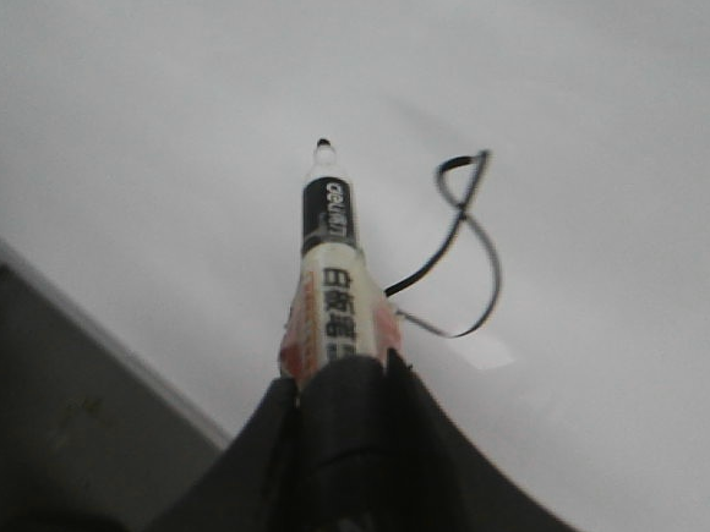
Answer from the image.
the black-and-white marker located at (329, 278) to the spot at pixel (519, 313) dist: 14.7 centimetres
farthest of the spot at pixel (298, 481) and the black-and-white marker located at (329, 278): the black-and-white marker located at (329, 278)
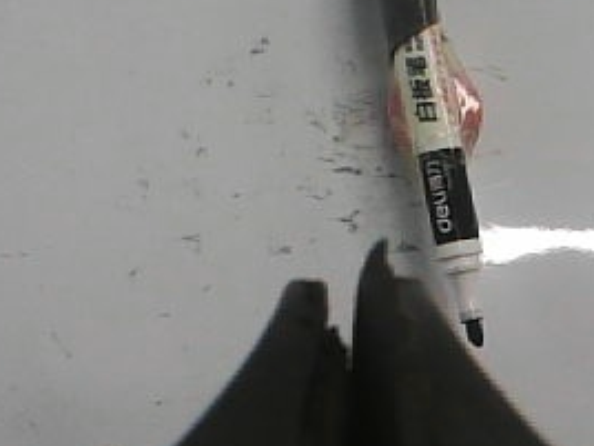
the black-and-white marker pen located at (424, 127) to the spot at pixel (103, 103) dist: 10.7 centimetres
